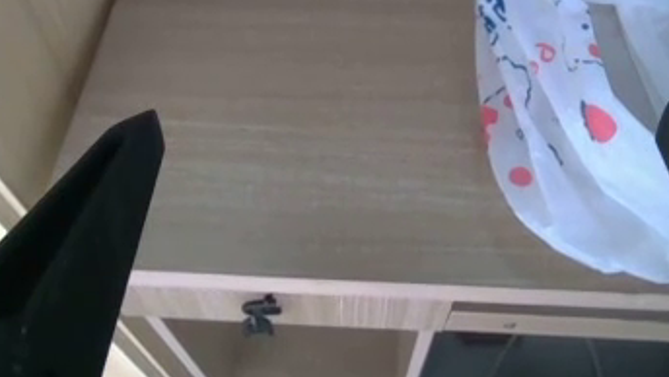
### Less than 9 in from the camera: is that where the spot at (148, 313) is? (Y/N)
N.

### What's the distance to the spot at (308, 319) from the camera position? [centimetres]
Approx. 55.0 cm.

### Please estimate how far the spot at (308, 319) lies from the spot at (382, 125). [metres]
Approx. 0.173 m.

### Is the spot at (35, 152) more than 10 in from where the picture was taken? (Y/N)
Y.

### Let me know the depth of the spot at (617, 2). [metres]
Approx. 0.551 m.

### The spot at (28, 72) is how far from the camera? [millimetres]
Approx. 485 mm.

